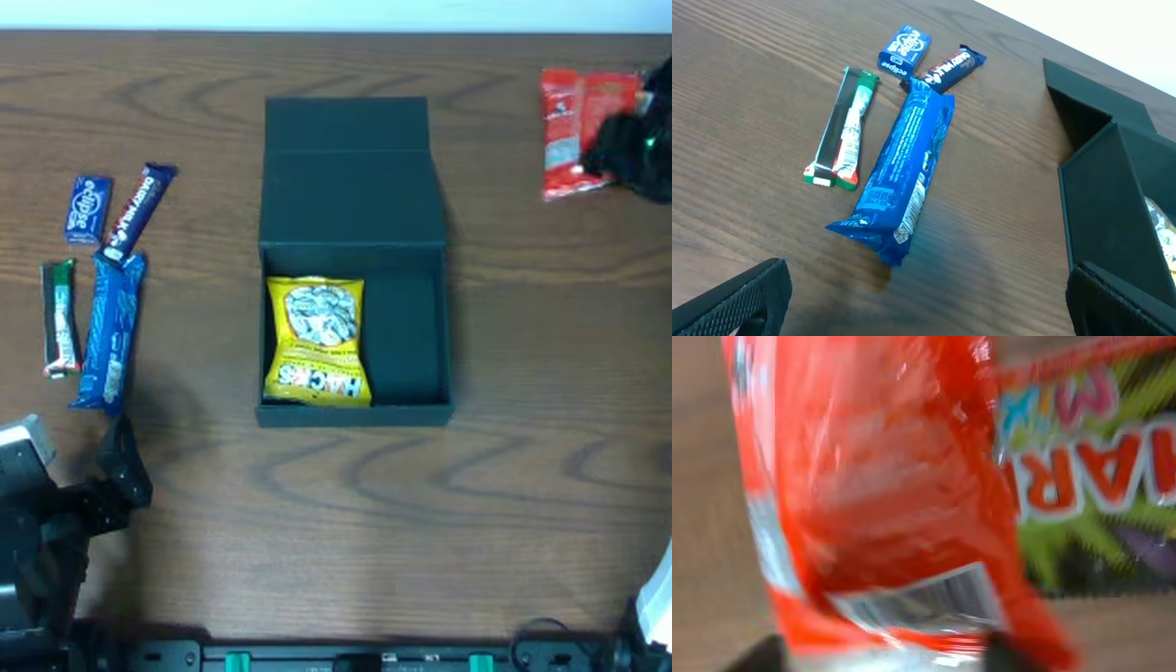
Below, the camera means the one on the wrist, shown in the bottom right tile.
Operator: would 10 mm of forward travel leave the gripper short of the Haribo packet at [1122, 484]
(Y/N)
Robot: Y.
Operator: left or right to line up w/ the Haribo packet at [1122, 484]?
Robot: Right.
